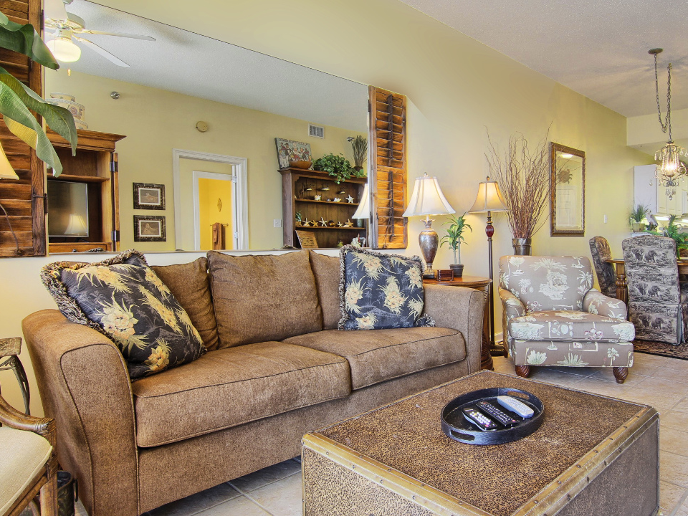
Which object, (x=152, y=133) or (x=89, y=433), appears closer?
(x=89, y=433)

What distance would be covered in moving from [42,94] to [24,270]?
767 millimetres

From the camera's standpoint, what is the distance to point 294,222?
9.46ft

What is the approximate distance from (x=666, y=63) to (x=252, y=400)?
5153 millimetres

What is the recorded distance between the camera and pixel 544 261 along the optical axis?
3.39 meters

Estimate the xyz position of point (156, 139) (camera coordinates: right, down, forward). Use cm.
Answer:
(-93, -59, 241)

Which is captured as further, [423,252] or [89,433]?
[423,252]

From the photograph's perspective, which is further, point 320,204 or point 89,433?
point 320,204

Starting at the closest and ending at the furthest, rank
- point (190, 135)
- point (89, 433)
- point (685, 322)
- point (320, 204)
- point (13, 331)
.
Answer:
point (89, 433) < point (13, 331) < point (190, 135) < point (320, 204) < point (685, 322)

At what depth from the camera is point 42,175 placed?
7.05ft

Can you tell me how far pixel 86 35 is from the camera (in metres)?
2.21

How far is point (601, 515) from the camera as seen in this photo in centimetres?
107

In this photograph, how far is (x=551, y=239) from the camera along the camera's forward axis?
16.4ft

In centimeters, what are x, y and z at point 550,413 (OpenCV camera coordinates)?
(63, 47, 135)

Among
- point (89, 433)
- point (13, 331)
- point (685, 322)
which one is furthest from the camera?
point (685, 322)

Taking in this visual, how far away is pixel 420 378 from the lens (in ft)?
7.57

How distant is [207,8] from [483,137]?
2.58 metres

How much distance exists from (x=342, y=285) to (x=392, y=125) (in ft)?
4.71

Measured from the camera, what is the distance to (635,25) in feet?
12.0

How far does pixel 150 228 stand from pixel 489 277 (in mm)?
2650

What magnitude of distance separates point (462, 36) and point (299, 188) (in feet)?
7.33

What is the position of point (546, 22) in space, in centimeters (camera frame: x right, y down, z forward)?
(167, -194, 366)

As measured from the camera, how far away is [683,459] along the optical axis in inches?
74.1
